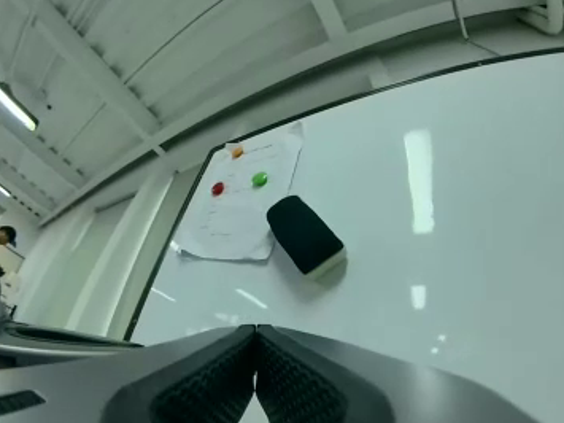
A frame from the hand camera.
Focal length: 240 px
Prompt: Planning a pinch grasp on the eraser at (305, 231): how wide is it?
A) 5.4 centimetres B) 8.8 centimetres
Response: A

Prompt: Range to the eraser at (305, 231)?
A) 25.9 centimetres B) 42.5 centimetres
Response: A

